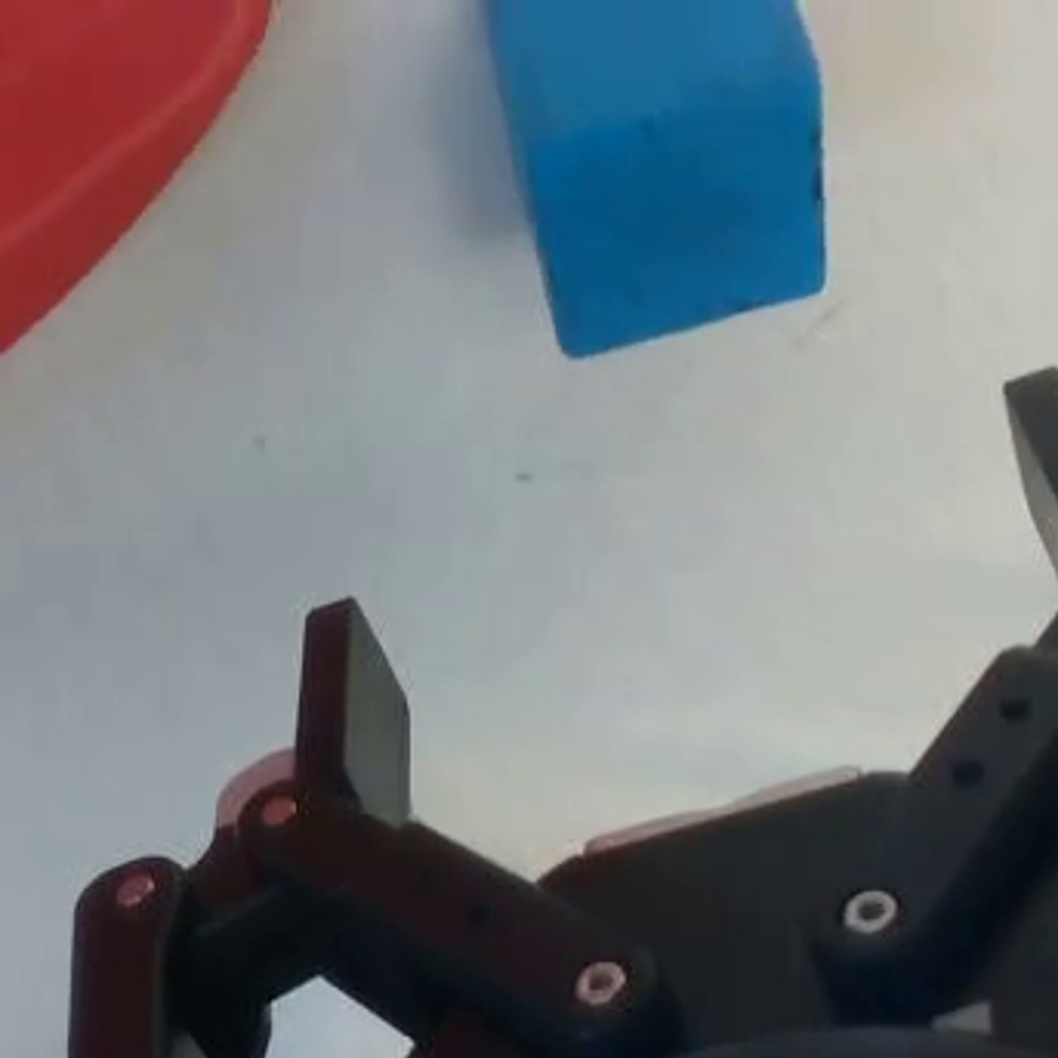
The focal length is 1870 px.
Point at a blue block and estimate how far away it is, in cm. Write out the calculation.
Position in the image: (664, 115)
Edge pixels: (522, 181), (818, 121)
Span in the image = √((818 - 522)² + (181 - 121)²) = 302 px
Physical span ≈ 4.9 cm
Depth = focal length · physical span / span in the image = 1870 · 4.9 / 302 = 30.3 cm
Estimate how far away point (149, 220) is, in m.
0.363
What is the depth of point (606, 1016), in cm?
13.6
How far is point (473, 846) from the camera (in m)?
0.558
